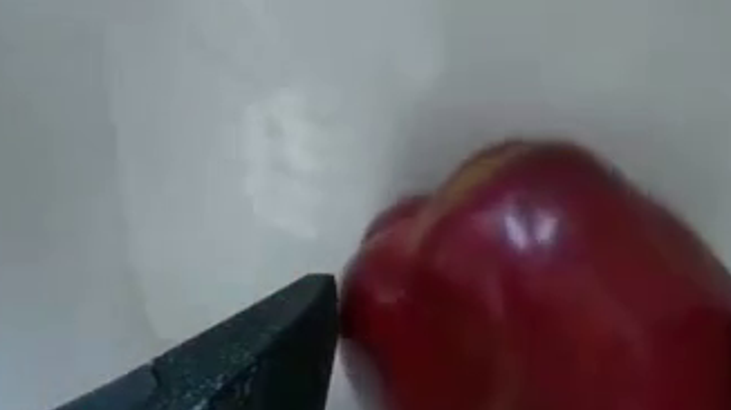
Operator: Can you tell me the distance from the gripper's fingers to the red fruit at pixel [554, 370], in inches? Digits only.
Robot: 0.5
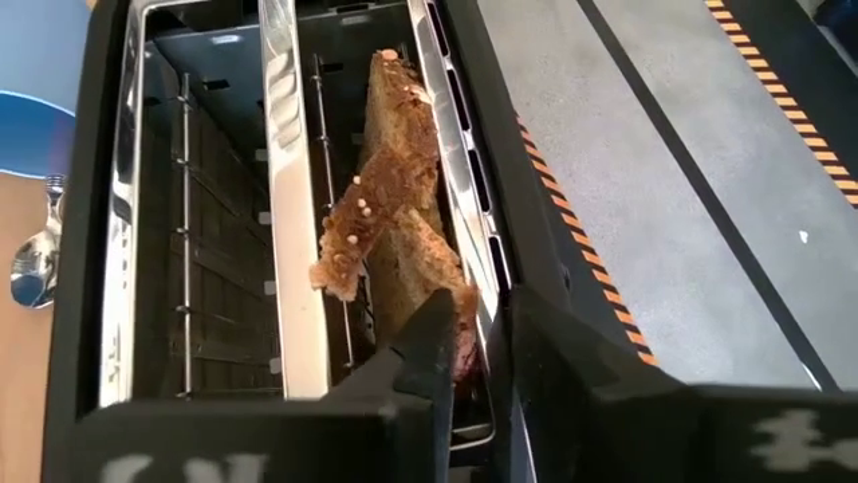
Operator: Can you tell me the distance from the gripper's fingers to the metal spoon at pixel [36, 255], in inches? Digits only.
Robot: 10.8
